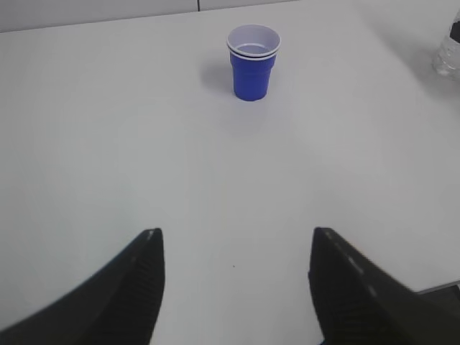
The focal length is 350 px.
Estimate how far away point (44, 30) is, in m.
0.63
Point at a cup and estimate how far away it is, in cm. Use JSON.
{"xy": [253, 43], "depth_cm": 51.4}
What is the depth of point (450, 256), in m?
0.38
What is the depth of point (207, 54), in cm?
59.5
